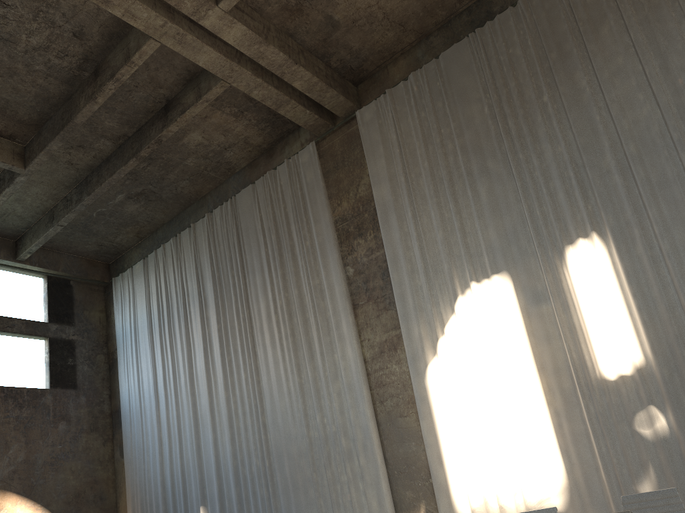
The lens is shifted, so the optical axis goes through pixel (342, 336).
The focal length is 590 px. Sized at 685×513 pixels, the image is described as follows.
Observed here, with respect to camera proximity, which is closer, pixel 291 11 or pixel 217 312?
pixel 291 11

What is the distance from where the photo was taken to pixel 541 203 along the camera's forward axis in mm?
8872

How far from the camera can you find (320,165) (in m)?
11.9

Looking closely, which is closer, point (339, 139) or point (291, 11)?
point (291, 11)

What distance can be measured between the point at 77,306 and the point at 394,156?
10.1m

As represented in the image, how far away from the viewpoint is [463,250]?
9.52 metres

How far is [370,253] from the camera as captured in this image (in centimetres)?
1100

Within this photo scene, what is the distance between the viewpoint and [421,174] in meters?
10.3

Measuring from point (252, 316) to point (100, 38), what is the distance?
5.73m

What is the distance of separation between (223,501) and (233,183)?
23.7ft

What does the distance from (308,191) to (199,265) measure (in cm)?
362

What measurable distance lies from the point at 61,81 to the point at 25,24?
1.23 m

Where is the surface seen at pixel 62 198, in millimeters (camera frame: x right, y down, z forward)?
(-6458, -3169, 13562)

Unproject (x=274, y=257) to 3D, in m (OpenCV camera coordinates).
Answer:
(-1.43, -1.66, 12.41)

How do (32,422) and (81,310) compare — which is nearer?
(32,422)

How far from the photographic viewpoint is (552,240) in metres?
8.68

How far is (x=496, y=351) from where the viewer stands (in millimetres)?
9027

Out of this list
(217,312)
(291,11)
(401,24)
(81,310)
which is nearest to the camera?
(291,11)

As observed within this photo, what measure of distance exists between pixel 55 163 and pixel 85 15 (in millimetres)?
4048

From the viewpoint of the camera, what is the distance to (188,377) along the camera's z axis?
13.6m

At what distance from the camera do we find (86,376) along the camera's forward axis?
15599 mm

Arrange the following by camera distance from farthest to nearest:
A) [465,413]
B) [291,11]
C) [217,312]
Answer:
[217,312] > [291,11] > [465,413]

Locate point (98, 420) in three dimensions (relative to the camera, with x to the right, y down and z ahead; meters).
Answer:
(-6.41, 2.23, 15.47)
